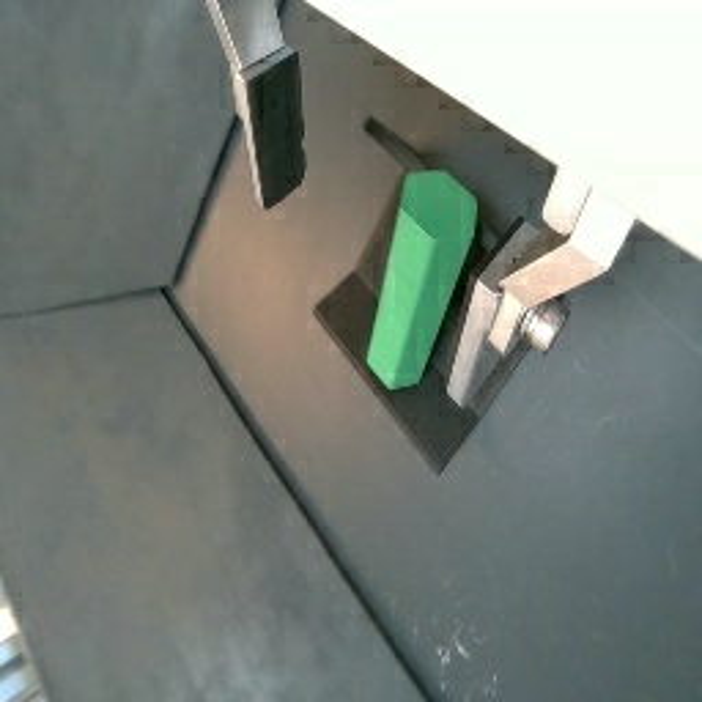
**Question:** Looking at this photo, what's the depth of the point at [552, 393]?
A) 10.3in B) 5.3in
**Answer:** A

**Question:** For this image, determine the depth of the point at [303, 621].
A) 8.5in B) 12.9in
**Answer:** B

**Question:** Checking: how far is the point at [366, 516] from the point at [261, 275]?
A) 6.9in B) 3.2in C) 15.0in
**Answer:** A

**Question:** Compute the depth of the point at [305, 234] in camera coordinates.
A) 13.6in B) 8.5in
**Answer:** A

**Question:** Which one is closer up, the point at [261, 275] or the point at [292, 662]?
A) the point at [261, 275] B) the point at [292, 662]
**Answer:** B

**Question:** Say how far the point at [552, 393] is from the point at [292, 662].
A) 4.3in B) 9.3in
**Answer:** B

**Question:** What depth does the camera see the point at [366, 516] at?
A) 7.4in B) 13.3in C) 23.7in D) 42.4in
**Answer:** B

